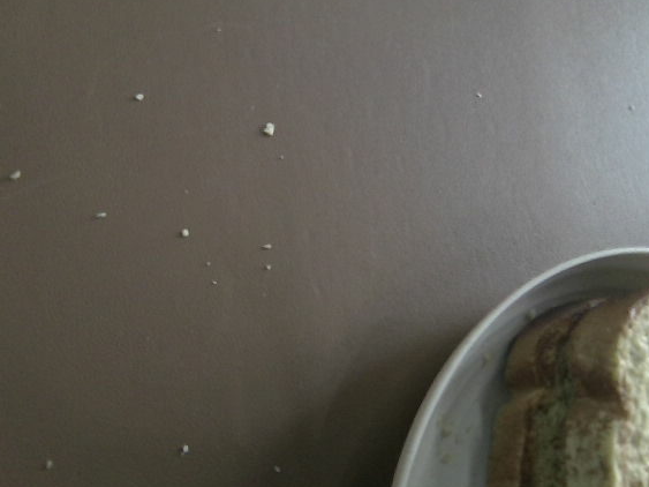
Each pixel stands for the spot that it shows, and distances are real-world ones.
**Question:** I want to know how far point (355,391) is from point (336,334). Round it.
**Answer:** Measured point to point, point (355,391) and point (336,334) are 2 cm apart.

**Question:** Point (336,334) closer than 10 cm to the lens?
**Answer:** no

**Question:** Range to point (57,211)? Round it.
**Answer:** Point (57,211) appears at a camera distance of 15 cm.

